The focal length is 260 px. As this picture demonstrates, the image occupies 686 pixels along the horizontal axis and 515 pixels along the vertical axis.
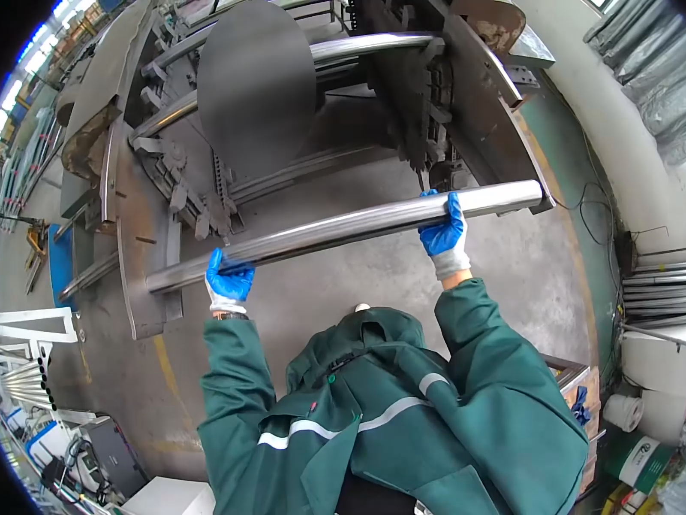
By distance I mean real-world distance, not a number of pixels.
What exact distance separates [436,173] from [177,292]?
3.498 feet

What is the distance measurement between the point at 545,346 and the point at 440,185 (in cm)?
127.8

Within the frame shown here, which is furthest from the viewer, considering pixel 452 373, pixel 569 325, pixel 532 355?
pixel 569 325

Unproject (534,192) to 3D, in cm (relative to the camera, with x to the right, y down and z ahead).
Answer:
(39.3, -14.2, 43.1)

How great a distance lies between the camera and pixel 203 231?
77.9cm

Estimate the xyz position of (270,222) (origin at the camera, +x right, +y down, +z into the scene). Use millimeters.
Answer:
(-427, -206, 1496)

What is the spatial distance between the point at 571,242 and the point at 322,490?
201.1 cm

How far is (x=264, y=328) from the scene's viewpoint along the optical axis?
52.25 inches

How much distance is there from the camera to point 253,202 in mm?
1467

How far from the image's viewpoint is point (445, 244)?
17.73 inches

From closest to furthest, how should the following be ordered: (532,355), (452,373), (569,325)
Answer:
(532,355) < (452,373) < (569,325)

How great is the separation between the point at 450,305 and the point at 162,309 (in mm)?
672

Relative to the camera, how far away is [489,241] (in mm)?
1424

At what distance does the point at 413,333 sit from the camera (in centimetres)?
58.0

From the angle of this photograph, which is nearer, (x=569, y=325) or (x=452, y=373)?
(x=452, y=373)

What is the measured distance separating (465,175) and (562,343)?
1345 millimetres

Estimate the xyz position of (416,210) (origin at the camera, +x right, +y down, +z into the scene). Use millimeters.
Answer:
(132, -86, 461)

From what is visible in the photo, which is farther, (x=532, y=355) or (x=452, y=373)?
(x=452, y=373)

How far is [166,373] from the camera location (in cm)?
131.6

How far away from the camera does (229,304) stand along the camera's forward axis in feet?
1.454

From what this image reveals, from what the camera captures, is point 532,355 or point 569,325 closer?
point 532,355

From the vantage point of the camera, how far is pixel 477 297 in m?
0.403

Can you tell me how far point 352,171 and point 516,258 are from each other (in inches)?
44.56
